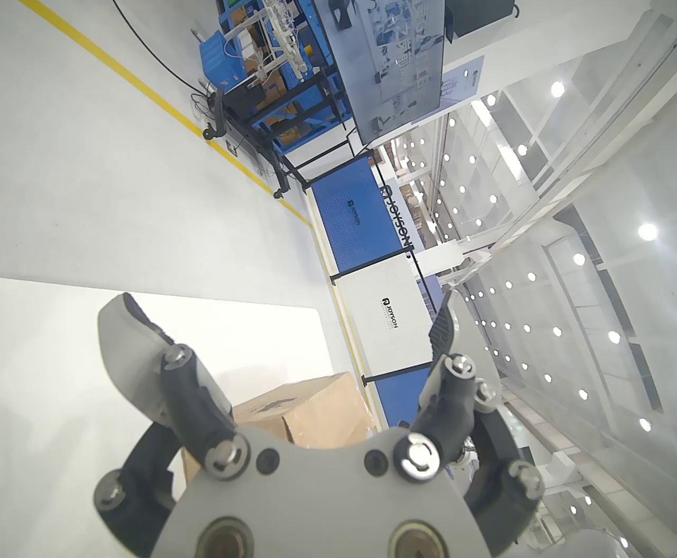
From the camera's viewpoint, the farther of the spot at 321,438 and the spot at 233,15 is the spot at 233,15.
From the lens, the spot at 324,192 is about 3.5 m away.
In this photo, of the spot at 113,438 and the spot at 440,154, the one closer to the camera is the spot at 113,438.
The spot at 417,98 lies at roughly 2.1 m from the camera.
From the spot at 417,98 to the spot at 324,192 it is 1.6 m.
